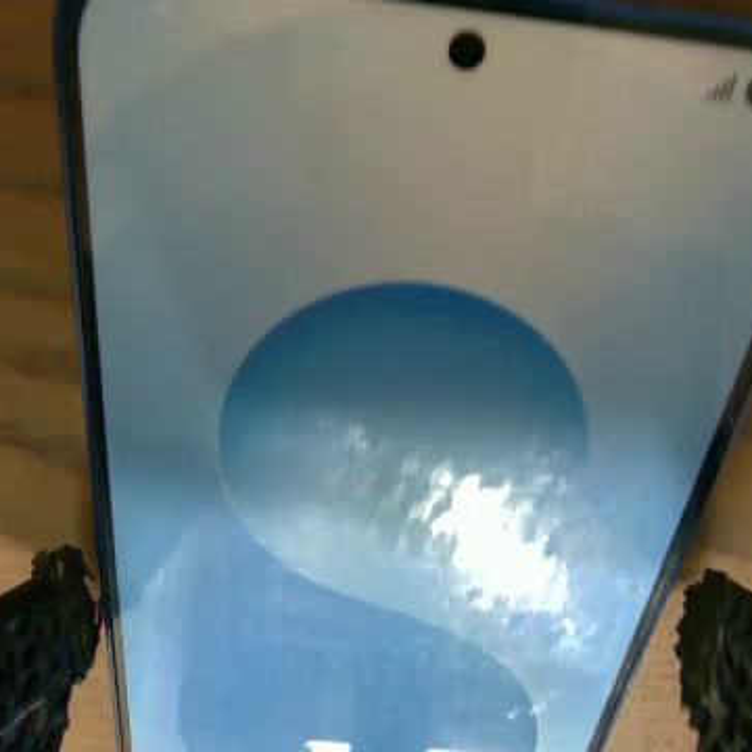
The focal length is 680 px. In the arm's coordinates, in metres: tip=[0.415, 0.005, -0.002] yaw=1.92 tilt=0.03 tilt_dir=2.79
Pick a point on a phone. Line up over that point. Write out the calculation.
Phone: pixel (445, 212)
Spot straight below the gripper: (380, 616)
Gap right in the image ≈ 0.007 m
Gap up in the image ≈ 0.056 m
Image right, in the arm's axes = (cos(yaw), sin(yaw)) = (cos(1.92), sin(1.92)) = (-0.342, 0.940)
Image up, in the arm's axes = (-sin(yaw), cos(yaw)) = (-0.940, -0.342)
Move = gap right * image right + gap up * image up = 0.007 * (-0.342, 0.940) + 0.056 * (-0.940, -0.342) = (-0.055, -0.013) m
Goal = tip + move = (0.415, 0.005) + (-0.055, -0.013) = (0.360, -0.008) m
Distance to move = sqrt((-0.055)^2 + (-0.013)^2) = 0.057 m
Lined up already (within 0.02 m)? 0.057 >= 0.02, so no
